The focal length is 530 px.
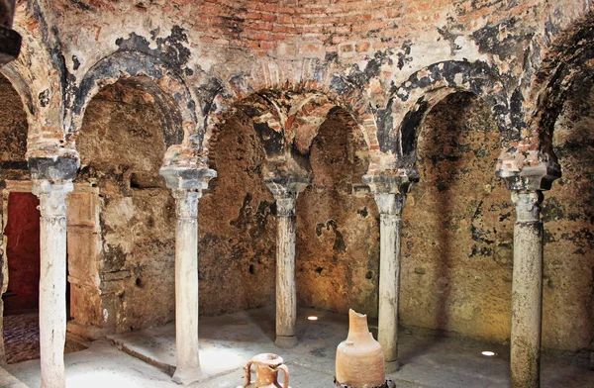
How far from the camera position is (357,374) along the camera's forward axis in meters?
4.29

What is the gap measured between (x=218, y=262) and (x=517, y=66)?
18.0ft

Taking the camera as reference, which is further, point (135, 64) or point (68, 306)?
point (68, 306)

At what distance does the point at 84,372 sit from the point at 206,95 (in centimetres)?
347

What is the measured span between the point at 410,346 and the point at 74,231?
5000 mm

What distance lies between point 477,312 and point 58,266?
550 centimetres

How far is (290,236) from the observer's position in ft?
23.8

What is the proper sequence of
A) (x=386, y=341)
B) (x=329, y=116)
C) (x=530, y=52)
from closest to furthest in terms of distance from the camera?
1. (x=530, y=52)
2. (x=386, y=341)
3. (x=329, y=116)

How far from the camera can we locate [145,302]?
25.7ft

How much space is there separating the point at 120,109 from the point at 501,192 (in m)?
5.38

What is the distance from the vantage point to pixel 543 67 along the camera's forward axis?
5.11 m

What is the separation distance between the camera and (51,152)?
488 centimetres

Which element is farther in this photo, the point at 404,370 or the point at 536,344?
the point at 404,370

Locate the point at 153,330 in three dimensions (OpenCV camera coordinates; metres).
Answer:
(-2.10, 2.00, 7.80)

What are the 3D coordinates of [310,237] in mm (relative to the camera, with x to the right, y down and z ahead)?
(235, 756, 9336)

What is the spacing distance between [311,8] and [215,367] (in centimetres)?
449

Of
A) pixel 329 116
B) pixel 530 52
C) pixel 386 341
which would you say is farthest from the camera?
pixel 329 116

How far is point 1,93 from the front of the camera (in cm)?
642

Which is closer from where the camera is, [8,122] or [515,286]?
[515,286]

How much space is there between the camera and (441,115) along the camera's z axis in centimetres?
771

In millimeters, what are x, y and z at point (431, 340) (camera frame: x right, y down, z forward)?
(1905, 2088, 7555)

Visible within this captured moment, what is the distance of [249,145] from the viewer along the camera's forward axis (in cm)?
902

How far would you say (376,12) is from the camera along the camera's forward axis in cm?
630
